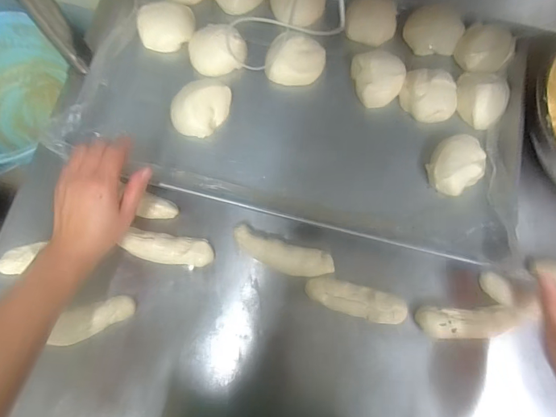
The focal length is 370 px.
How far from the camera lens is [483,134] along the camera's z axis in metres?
0.548

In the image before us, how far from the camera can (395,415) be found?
18.39 inches

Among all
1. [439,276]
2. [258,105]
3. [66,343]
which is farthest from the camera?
[258,105]

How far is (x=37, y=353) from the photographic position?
345mm

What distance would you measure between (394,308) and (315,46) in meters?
0.388

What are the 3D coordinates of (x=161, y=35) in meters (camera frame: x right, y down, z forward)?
(-0.174, -0.260, 0.558)

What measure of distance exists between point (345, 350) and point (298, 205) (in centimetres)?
20.1

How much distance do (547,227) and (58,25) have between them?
2.453 ft

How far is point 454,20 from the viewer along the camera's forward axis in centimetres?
57.3

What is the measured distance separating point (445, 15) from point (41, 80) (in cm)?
96.8

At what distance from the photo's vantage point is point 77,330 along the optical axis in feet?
1.484

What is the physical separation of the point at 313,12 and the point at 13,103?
0.820 meters

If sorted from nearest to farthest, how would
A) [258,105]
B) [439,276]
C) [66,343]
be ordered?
[66,343] → [439,276] → [258,105]

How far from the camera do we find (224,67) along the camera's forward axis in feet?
1.833

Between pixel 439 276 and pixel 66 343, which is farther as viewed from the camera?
pixel 439 276

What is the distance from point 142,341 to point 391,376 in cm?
32.2

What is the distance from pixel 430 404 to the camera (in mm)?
479

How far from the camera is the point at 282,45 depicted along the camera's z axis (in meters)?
0.543

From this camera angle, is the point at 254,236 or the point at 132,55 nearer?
the point at 254,236

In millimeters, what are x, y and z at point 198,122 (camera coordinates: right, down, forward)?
(-112, -119, 519)

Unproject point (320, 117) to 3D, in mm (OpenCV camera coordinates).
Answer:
(64, -134, 550)

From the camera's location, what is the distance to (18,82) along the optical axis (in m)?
0.949
